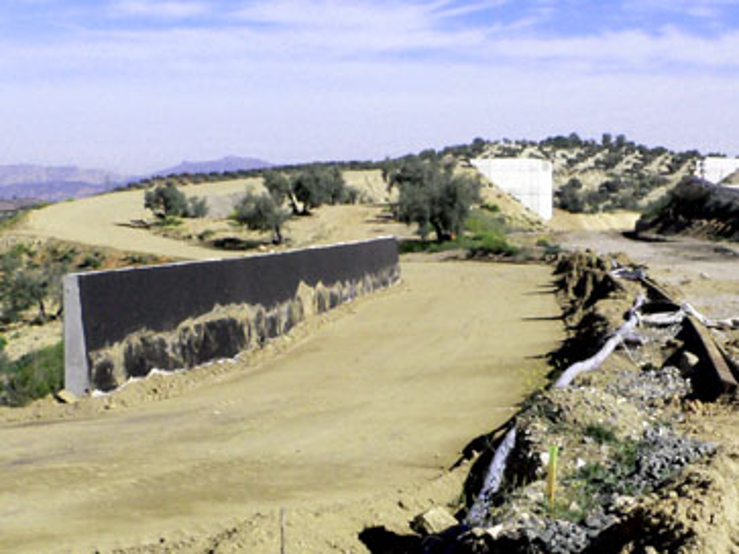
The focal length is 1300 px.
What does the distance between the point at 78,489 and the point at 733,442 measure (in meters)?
6.44

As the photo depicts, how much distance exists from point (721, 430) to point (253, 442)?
549cm

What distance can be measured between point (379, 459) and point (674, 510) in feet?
19.3

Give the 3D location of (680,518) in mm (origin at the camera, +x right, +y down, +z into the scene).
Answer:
(2124, 1646, 8700)

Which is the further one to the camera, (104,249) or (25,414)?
(104,249)

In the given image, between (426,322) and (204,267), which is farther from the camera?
(426,322)

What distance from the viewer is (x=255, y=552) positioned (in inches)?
412

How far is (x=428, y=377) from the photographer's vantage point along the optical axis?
67.9ft

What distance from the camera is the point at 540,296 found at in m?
35.5

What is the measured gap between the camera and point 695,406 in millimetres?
14908

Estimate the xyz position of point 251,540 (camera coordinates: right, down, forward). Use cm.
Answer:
(-96, 216, 1069)

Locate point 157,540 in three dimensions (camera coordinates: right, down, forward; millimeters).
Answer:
(-1755, 2199, 10925)

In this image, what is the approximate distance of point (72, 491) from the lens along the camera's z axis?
12888 mm

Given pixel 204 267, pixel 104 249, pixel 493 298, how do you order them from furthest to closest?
pixel 104 249, pixel 493 298, pixel 204 267

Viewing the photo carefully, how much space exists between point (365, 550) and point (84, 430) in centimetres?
648

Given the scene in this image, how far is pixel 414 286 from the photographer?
3977 cm

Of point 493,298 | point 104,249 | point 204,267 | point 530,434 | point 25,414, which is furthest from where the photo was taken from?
point 104,249

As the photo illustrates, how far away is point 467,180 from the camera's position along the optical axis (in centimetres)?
6308

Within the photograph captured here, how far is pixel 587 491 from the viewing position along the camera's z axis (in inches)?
436

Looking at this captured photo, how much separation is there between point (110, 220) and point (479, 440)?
55568mm

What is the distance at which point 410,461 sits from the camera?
14.3m

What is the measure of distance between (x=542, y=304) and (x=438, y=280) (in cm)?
927

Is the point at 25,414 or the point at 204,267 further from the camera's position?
the point at 204,267
